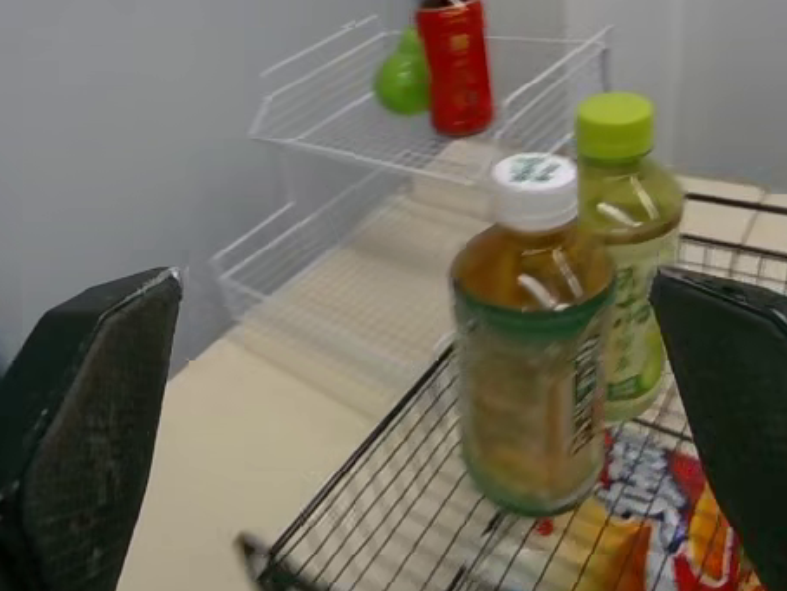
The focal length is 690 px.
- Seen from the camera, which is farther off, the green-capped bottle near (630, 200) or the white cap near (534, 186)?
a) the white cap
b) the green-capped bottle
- b
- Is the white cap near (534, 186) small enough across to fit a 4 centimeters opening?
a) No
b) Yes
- b
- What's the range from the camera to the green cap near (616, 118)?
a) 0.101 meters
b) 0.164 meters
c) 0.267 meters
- c
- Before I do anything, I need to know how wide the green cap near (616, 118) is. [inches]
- 1.1 inches
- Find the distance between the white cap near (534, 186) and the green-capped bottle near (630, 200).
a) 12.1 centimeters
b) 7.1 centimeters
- b
